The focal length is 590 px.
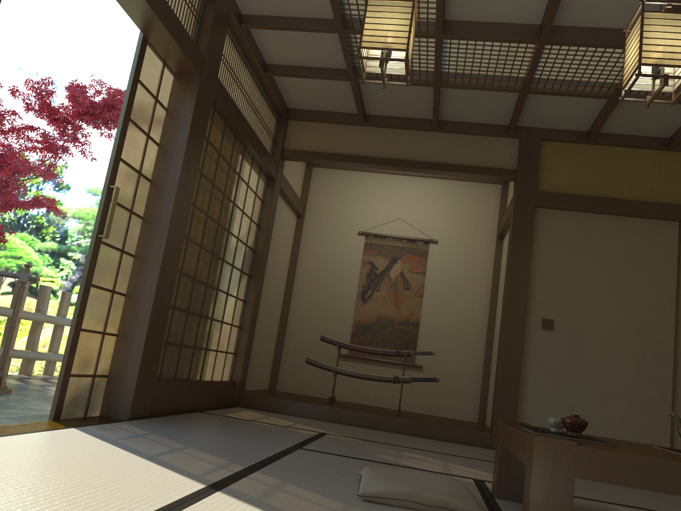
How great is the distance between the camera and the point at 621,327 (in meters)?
5.22

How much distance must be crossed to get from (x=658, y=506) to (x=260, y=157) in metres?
3.95

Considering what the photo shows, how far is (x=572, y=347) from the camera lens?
5235 mm

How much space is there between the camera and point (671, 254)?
208 inches

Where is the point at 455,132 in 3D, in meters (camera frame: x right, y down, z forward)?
(1.13, -1.20, 5.77)

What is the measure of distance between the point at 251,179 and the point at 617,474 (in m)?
4.18

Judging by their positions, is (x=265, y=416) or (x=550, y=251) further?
(x=550, y=251)

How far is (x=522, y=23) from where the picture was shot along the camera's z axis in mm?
4165

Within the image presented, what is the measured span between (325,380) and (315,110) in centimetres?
304

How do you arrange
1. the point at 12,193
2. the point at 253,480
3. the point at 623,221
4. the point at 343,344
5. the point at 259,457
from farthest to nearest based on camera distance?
the point at 12,193
the point at 343,344
the point at 623,221
the point at 259,457
the point at 253,480

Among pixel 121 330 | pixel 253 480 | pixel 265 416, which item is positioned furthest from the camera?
pixel 265 416

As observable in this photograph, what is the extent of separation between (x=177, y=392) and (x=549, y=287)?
3.35 m

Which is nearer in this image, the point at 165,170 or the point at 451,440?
the point at 165,170

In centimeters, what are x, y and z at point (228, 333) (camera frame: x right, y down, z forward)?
(-101, 70, 530)

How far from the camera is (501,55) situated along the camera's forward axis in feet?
14.6

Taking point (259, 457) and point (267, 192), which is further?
point (267, 192)

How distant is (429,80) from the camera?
495 cm

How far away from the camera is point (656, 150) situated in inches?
216

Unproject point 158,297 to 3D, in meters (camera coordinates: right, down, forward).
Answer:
(-1.13, 0.26, 3.68)

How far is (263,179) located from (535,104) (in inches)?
103

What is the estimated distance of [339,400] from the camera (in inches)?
263

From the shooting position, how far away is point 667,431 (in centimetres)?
499

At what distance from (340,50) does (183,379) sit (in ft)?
9.44
